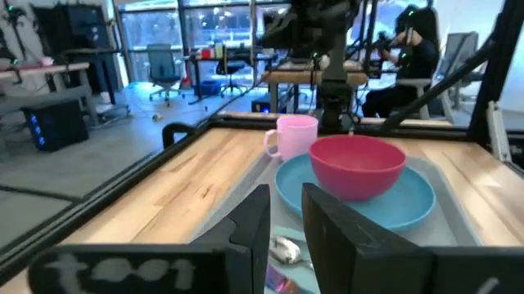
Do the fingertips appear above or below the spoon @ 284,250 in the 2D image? above
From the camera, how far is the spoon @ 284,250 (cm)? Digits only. 34.1
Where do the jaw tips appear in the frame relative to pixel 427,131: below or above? below
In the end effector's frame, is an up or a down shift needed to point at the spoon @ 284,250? down
